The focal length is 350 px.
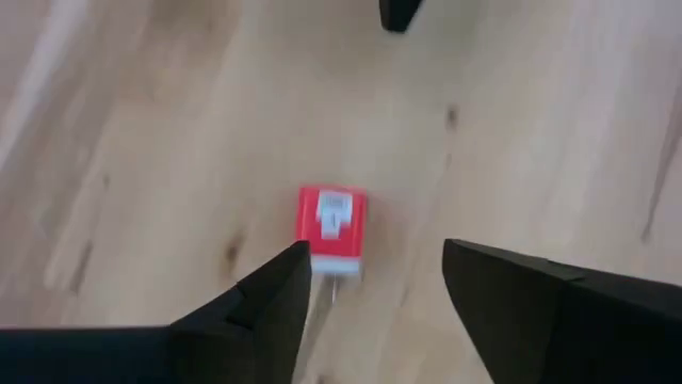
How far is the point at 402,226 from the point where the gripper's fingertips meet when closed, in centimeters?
8.5

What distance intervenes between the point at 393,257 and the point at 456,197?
0.049 metres

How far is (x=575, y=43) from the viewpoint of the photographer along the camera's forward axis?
0.203 m

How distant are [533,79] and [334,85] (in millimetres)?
117

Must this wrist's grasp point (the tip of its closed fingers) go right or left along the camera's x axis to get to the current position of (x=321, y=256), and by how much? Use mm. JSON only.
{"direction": "left", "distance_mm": 20}

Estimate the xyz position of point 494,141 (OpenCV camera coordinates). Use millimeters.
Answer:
(88, -30, 197)

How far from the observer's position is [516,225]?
0.198 meters

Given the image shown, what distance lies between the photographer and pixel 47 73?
0.173 metres

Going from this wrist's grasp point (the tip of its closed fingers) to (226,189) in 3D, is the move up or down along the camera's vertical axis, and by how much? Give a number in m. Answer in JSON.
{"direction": "up", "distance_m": 0.021}

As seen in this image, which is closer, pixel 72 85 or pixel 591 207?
pixel 72 85

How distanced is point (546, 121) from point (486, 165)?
0.046 m

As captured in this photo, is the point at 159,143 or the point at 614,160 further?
the point at 614,160

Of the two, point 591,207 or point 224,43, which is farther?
point 591,207

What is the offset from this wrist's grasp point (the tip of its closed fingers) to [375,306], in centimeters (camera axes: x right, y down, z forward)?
(0.8, 4.3, 8.0)

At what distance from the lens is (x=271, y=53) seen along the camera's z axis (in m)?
0.185

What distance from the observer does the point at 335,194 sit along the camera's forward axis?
155mm

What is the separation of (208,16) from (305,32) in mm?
52

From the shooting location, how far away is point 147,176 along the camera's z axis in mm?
177

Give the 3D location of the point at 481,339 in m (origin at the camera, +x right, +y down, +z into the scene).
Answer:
(0.034, 0.035, 0.083)

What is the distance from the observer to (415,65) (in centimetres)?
19.3

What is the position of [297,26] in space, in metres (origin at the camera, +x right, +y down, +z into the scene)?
(-0.024, -0.091, 0.187)

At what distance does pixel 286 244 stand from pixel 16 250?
0.436 feet

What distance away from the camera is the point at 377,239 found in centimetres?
19.0

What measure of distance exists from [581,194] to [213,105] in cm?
21.5

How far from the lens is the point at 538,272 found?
0.231 ft
